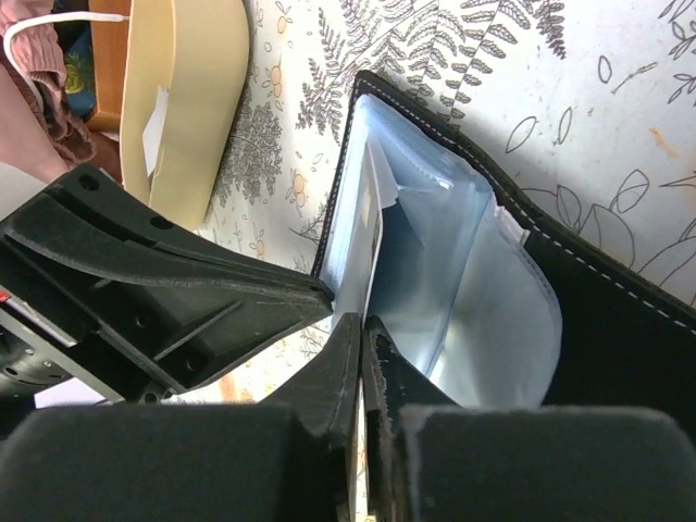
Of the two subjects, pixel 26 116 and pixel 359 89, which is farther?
pixel 26 116

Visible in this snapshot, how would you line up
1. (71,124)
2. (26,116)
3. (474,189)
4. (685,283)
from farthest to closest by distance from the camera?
(71,124), (26,116), (474,189), (685,283)

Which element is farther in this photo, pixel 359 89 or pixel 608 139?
pixel 359 89

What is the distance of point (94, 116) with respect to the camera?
45.6cm

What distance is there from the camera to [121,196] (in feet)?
0.67

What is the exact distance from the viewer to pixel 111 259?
0.18 meters

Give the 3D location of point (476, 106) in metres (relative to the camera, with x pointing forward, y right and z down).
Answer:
(0.139, 0.039, -0.046)

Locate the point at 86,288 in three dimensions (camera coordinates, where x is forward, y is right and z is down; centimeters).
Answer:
(18.7, -10.2, 1.1)

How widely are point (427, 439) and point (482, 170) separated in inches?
4.49

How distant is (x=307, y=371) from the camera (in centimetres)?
9.6

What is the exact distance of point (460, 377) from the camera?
144 millimetres

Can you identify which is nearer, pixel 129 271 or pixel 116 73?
pixel 129 271

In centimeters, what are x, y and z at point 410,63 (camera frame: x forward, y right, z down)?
(16.1, 2.2, -6.8)

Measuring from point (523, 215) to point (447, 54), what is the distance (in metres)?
0.06

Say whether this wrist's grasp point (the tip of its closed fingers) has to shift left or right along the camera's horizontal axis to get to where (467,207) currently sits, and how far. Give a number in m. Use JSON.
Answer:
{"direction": "right", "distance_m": 0.029}

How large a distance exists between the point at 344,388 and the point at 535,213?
0.07 metres

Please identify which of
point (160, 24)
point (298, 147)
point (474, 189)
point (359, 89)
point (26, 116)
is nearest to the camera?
point (474, 189)

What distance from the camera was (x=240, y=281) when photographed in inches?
7.31

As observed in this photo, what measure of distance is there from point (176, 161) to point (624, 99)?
250 millimetres

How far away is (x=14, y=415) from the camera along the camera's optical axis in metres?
0.27

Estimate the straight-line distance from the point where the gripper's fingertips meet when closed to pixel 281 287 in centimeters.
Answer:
4.9

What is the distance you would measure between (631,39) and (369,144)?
0.08 m

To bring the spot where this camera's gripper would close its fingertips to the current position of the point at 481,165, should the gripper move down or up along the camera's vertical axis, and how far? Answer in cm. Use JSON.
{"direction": "up", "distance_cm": 4.7}

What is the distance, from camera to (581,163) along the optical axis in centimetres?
11.4

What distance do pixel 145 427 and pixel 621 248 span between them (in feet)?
0.36

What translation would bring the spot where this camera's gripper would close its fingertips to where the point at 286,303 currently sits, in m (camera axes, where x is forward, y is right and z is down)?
(0.040, -0.029, -0.003)

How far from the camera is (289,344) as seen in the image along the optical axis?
261 millimetres
